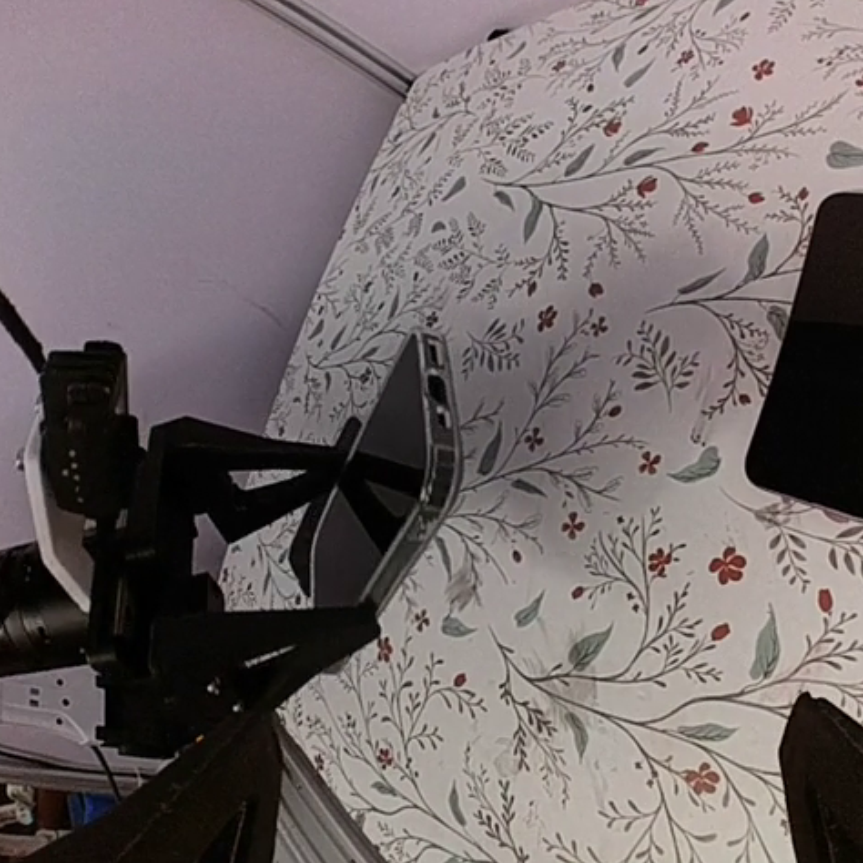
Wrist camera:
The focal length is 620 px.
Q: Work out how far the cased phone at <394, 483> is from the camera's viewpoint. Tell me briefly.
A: I'd say 204 millimetres.
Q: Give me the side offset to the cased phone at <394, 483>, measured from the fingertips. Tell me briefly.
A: Just about 43 millimetres left.
